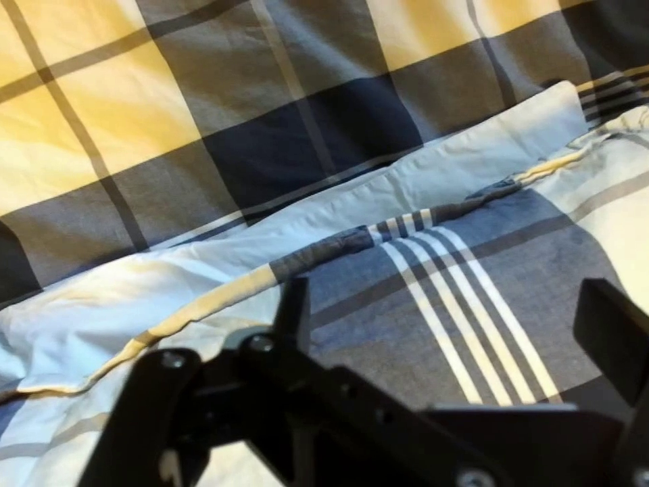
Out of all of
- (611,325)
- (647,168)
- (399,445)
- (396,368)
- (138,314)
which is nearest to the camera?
(399,445)

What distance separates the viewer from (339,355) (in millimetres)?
230

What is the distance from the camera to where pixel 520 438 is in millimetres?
87

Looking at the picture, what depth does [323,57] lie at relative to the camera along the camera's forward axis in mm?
364

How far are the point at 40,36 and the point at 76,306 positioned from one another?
0.620 ft

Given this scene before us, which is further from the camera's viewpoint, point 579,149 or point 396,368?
point 579,149

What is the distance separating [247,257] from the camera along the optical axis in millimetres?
360

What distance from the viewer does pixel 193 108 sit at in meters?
0.367

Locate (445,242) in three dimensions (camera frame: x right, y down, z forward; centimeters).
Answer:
(6.3, -0.1, 25.7)

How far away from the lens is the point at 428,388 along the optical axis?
8.66 inches

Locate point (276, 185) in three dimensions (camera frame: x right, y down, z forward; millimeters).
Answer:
(-36, -44, 380)

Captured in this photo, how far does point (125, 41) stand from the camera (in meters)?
0.356

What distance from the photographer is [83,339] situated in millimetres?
337

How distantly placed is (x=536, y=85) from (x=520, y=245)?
7.57 inches

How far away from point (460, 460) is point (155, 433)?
5.2 cm

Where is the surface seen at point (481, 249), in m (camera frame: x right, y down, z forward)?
(0.080, 0.003, 0.249)

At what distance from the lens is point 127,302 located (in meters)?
0.352

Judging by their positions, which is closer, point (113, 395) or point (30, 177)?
point (113, 395)

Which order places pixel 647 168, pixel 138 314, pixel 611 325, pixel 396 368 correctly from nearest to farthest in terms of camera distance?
pixel 611 325, pixel 396 368, pixel 647 168, pixel 138 314

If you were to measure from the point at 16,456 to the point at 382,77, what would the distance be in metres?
0.320

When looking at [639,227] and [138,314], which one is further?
[138,314]

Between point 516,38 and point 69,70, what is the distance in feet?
1.076

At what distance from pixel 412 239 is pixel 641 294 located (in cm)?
11.6
